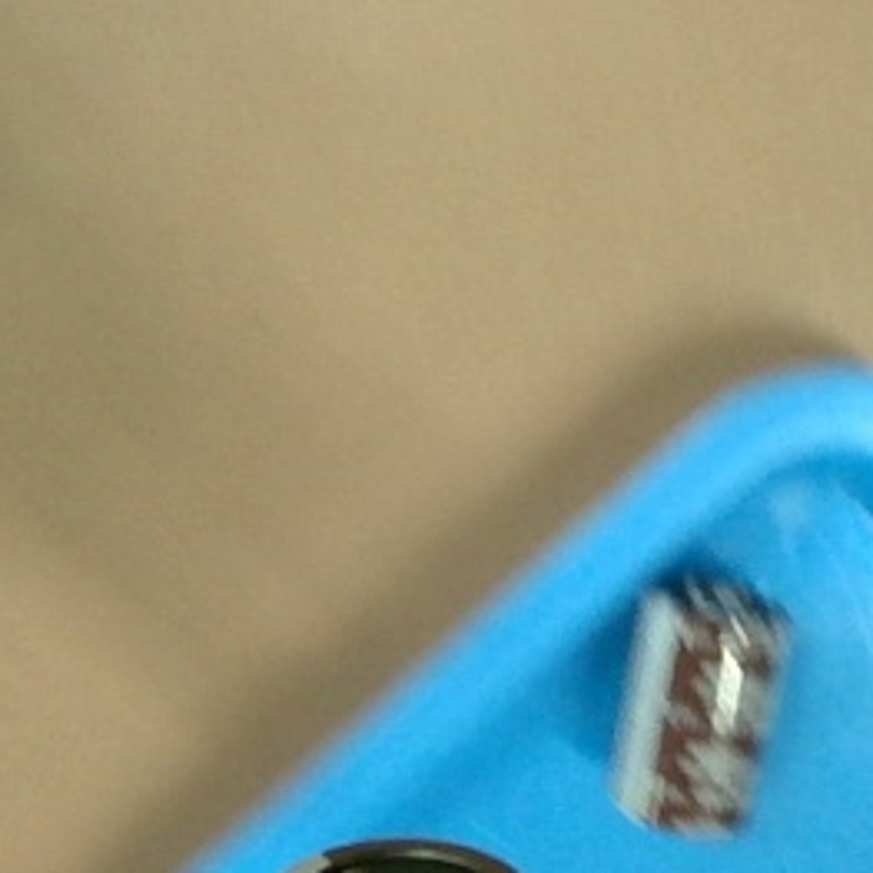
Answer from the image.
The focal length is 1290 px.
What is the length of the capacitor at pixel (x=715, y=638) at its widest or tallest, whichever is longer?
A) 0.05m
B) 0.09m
A
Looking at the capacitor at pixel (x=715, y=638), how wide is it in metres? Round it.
0.03m
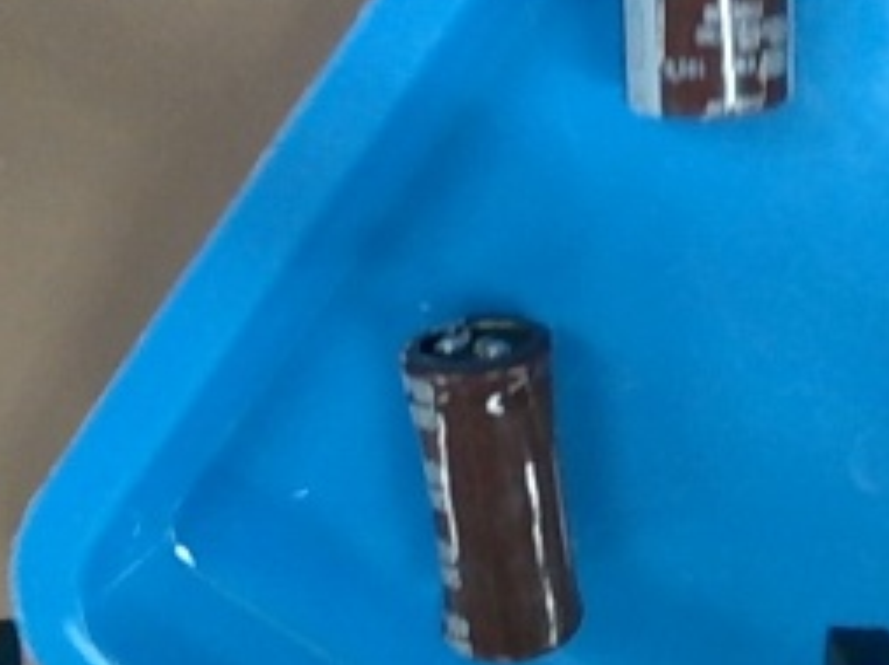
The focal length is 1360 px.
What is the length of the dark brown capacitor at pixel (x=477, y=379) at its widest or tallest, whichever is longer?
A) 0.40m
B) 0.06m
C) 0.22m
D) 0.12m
B
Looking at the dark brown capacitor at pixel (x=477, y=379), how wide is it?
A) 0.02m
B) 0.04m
A
